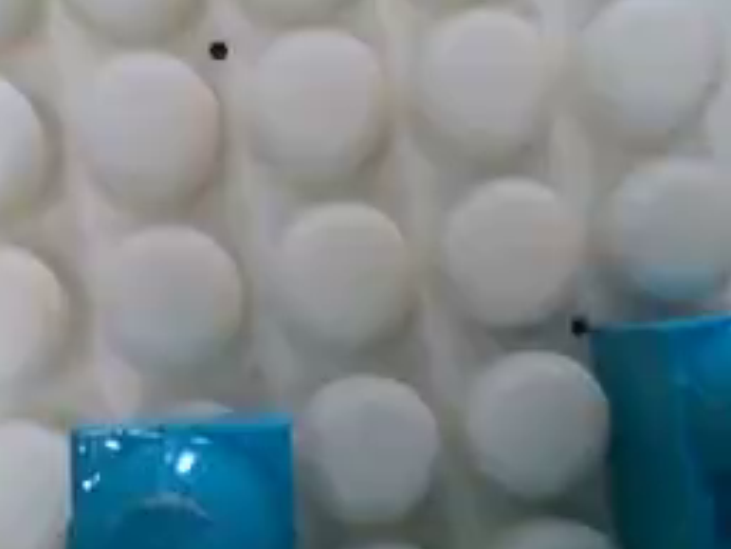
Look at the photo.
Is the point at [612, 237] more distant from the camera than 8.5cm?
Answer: yep
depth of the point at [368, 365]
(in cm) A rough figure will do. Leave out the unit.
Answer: 20
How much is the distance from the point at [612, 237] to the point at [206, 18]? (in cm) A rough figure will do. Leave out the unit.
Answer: 9
